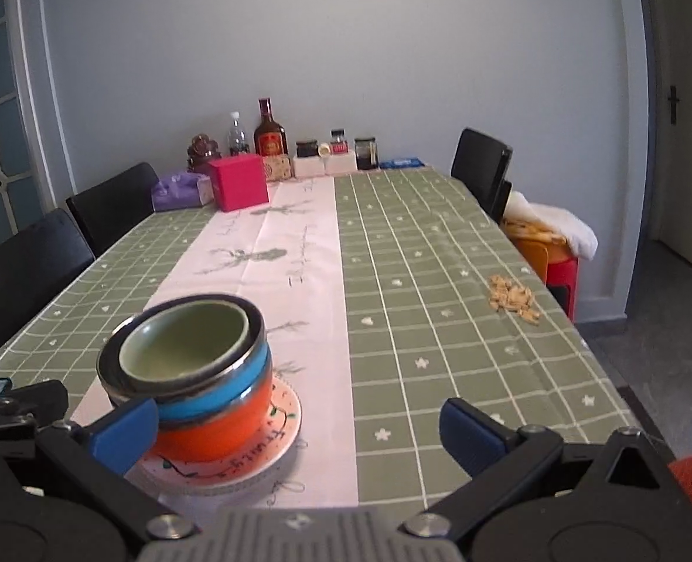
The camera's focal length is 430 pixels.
Prompt: At what distance from the camera does the spot at [559, 243] appear? Answer in a sentence.
Response: The camera sees the spot at [559, 243] at a depth of 44.7 inches.

Prompt: Find the depth of the spot at [266, 11]. Answer in a sentence.
Response: The spot at [266, 11] lies at roughly 46.1 inches from the camera.

Prompt: From where the camera sits, does the spot at [268, 44] lie nearer than the spot at [230, 485]?
Response: No

Prompt: Work out which of the spot at [181, 186] and the spot at [403, 399] is closer to the camera. Answer in a sentence.
Response: Weighing the spot at [181, 186] against the spot at [403, 399] for camera distance, the nearer is the spot at [403, 399].

Prompt: Camera-to-spot at [559, 273] range? Answer in a sentence.
Response: The distance from the camera to the spot at [559, 273] is 46.4 inches.

